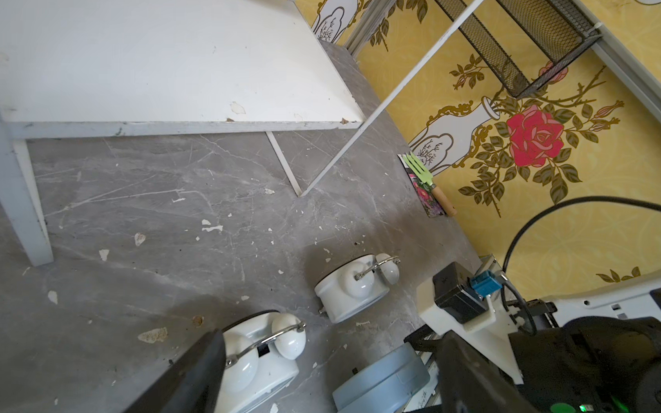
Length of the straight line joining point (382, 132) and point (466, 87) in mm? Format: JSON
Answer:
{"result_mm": 245}
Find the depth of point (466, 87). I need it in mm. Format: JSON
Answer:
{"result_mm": 685}
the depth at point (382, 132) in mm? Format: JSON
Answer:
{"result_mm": 685}
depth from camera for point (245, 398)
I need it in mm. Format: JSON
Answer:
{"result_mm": 187}
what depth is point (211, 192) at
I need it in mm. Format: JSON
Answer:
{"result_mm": 331}
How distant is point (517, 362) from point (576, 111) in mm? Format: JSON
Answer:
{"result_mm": 588}
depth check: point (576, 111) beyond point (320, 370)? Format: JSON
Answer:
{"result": true}
